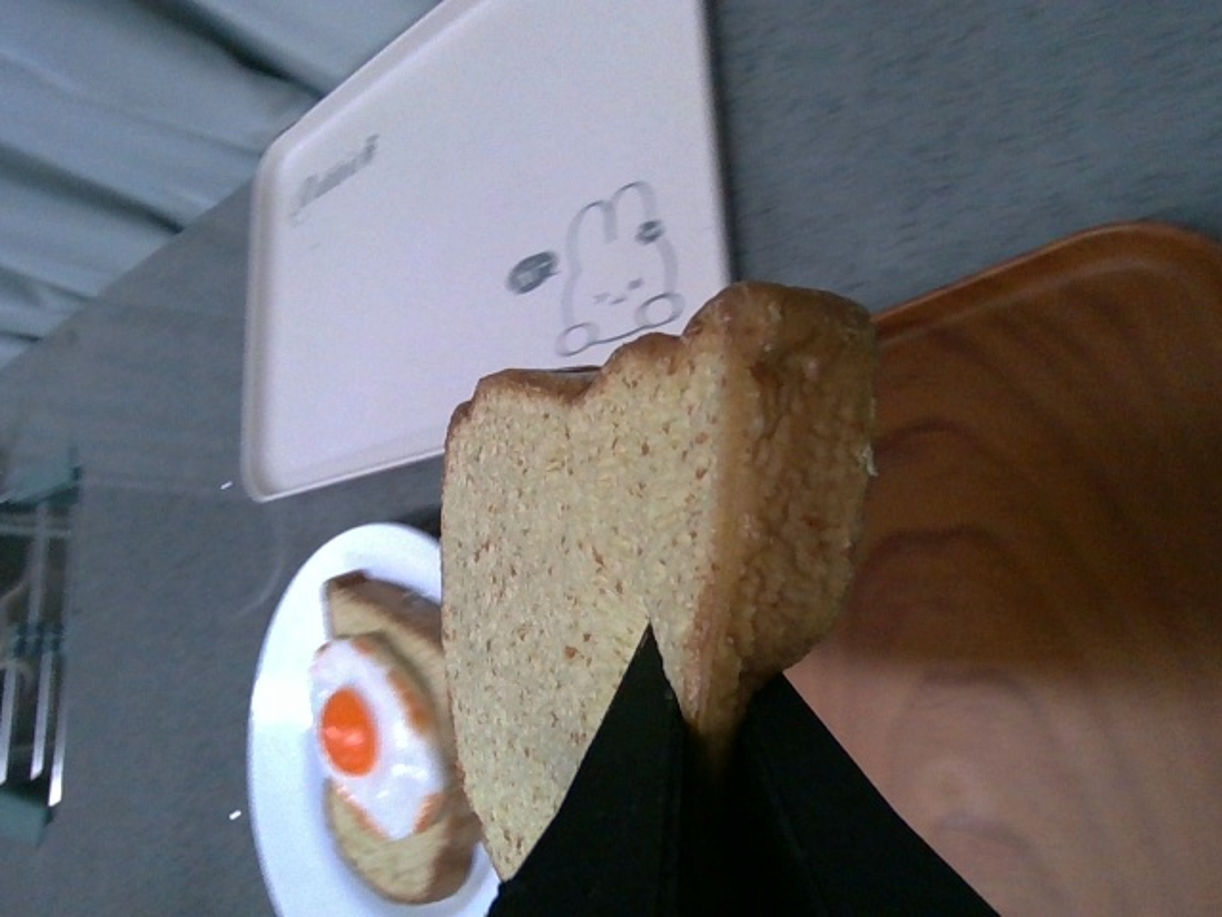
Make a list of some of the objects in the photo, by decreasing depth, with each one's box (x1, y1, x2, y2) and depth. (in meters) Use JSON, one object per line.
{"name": "gray cloth", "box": [0, 0, 435, 365], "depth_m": 0.501}
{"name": "white plate", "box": [248, 523, 498, 917], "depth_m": 0.393}
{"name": "white rabbit tray", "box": [242, 0, 729, 499], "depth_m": 0.389}
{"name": "fried egg", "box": [309, 636, 447, 841], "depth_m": 0.332}
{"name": "brown wooden tray", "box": [789, 224, 1222, 915], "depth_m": 0.219}

